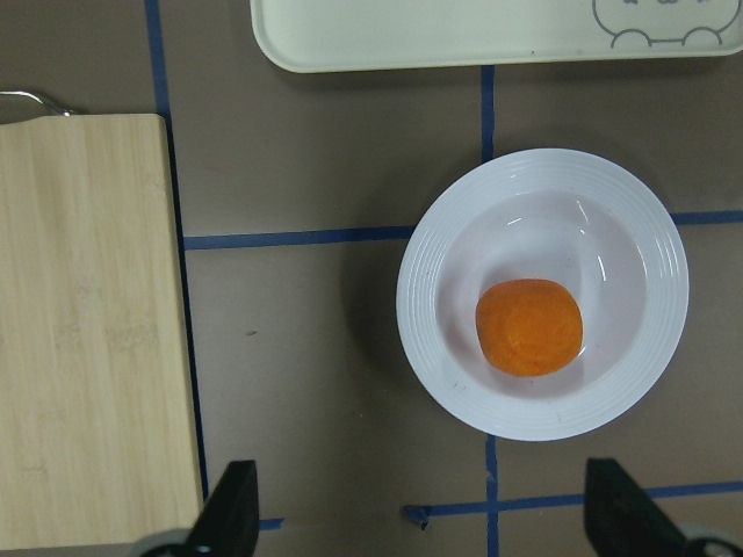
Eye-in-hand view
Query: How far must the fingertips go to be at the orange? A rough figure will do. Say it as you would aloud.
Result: Twenty-three centimetres.
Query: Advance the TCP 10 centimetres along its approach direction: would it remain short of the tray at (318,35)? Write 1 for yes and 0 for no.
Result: 1
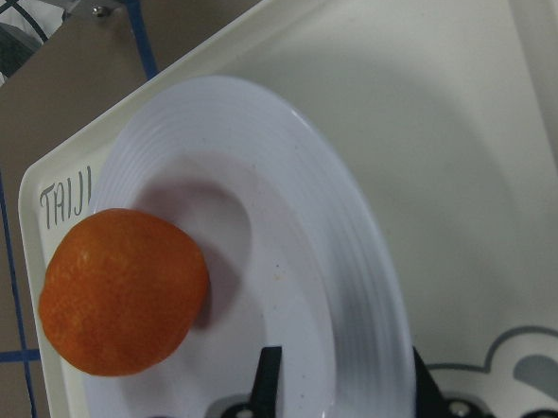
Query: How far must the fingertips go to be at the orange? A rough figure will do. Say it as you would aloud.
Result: Nine centimetres.
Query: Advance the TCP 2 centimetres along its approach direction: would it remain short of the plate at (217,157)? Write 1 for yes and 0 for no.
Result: 1
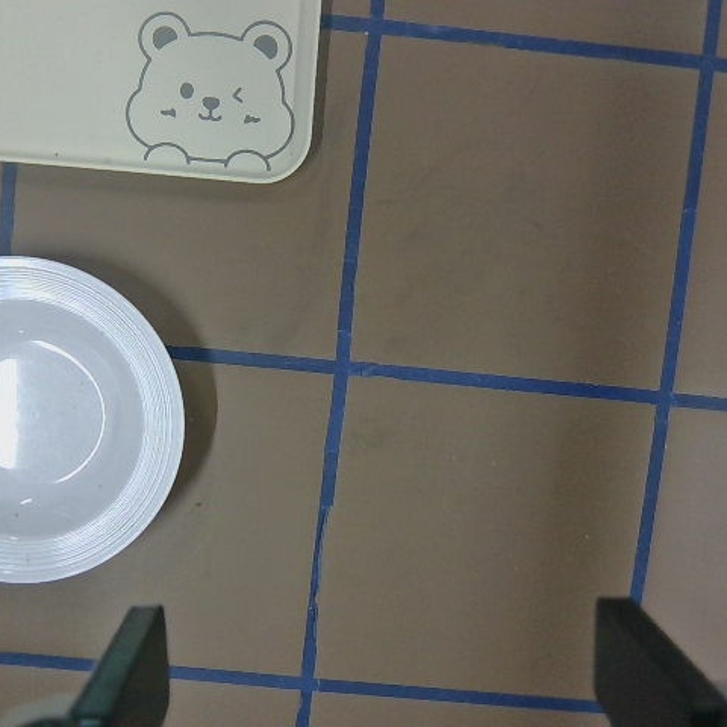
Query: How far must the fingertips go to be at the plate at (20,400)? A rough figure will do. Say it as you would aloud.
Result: Forty-one centimetres.
